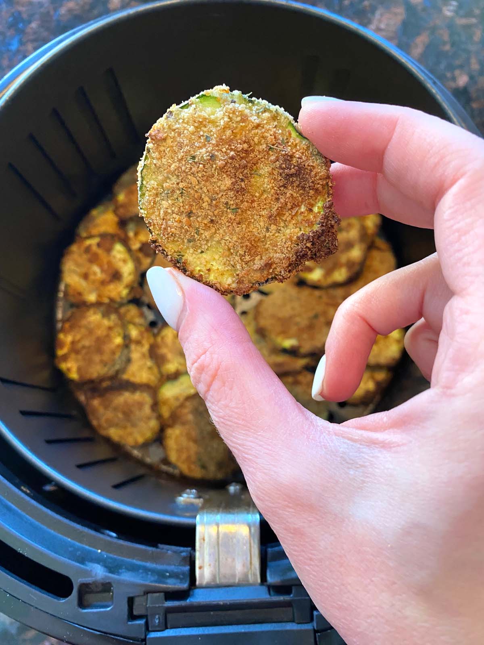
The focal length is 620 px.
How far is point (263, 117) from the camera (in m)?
0.162
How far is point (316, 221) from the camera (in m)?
0.163
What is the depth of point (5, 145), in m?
0.212
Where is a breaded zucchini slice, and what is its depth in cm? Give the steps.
Pixel: (235, 192)
Endpoints: (163, 117), (303, 264)
Size in pixels = sqrt((303 - 163)^2 + (264 - 117)^2) = 203 px
Physical size ≈ 5.3 cm
Distance = focal length * physical size / size in pixels = 620 * 5.3 / 203 = 16.2 cm
